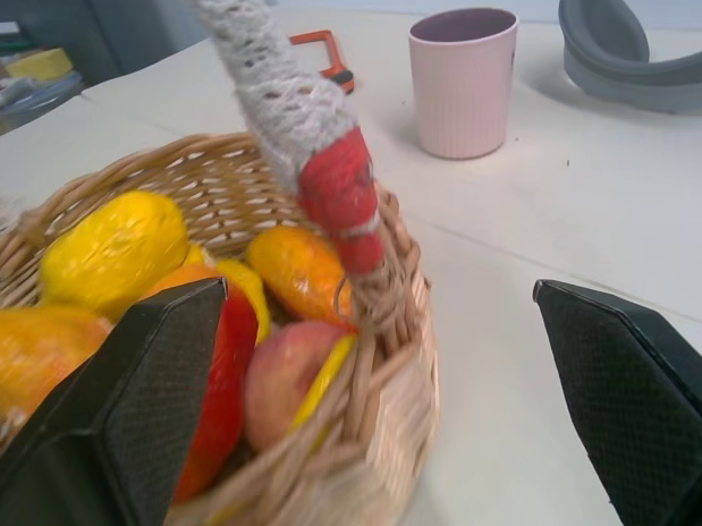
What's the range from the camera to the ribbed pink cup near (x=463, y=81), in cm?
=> 31.2
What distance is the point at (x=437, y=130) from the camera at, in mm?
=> 352
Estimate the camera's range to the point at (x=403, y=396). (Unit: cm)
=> 12.7
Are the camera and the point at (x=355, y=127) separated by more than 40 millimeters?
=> Yes.
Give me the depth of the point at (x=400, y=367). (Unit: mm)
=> 118
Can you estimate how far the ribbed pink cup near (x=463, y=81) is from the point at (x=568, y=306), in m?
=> 0.264
